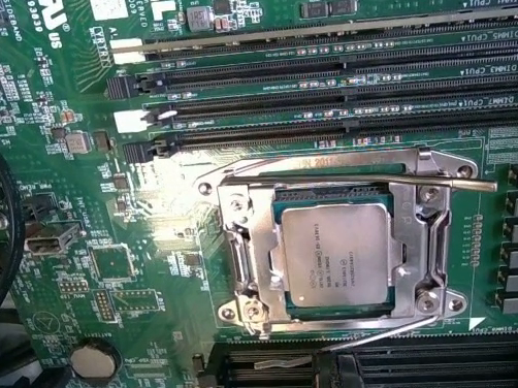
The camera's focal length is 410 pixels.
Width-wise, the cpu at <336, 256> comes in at 0.040 m.
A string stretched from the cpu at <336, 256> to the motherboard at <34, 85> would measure 0.125 m.
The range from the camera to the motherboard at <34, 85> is 0.143 m.
